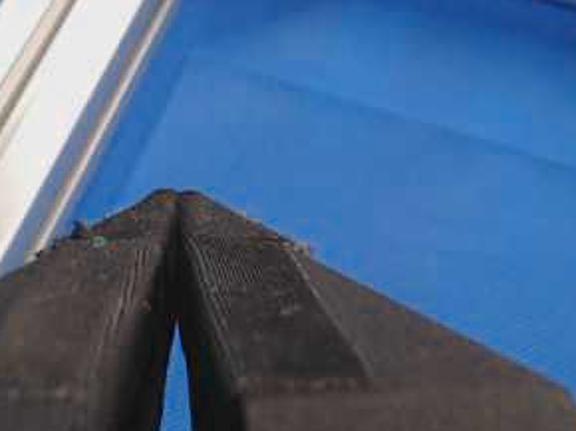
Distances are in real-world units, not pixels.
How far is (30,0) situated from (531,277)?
127 mm

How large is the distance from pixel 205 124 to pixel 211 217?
0.537 feet

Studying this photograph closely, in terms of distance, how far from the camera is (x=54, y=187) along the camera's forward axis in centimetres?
26.2

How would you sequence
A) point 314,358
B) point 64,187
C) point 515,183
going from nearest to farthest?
point 314,358 < point 64,187 < point 515,183

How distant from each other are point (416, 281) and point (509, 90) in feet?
0.214

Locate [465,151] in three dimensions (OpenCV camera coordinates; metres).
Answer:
(0.042, -0.015, 0.303)

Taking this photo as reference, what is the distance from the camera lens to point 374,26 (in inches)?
12.82

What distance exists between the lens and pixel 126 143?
291 mm

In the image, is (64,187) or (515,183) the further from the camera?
(515,183)

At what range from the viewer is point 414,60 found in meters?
0.320

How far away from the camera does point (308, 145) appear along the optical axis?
0.977 ft

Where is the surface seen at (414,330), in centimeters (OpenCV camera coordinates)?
(0.9, 0.8, 9.2)

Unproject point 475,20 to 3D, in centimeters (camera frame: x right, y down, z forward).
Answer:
(4.8, -5.0, 33.1)

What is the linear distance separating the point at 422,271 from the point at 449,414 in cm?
20.4

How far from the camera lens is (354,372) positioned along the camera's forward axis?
0.270 ft

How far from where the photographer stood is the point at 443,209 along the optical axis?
0.291 m

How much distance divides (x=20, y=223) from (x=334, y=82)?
0.099 metres

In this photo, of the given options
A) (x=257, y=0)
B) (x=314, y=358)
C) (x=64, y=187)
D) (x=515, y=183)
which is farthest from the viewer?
(x=257, y=0)

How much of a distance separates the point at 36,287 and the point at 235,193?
0.596 ft

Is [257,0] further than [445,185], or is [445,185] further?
[257,0]

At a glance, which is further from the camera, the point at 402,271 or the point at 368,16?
the point at 368,16

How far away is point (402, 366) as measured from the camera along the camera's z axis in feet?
0.275

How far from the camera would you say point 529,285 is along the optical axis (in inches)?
11.05
